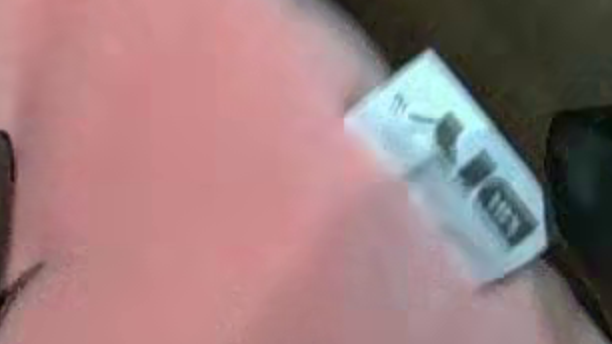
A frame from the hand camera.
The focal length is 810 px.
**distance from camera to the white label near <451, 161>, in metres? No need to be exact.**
approx. 0.11 m

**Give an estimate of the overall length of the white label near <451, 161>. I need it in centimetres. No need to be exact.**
approx. 3 cm

